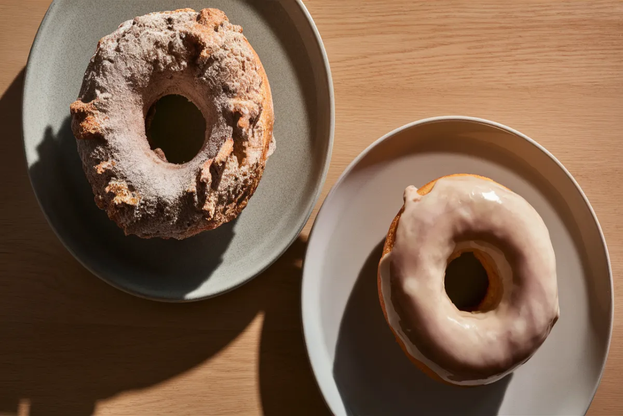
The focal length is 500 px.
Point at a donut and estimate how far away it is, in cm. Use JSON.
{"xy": [130, 100], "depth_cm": 21.2}
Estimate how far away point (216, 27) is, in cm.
21.1
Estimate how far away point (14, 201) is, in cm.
25.5
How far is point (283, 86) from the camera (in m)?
0.249
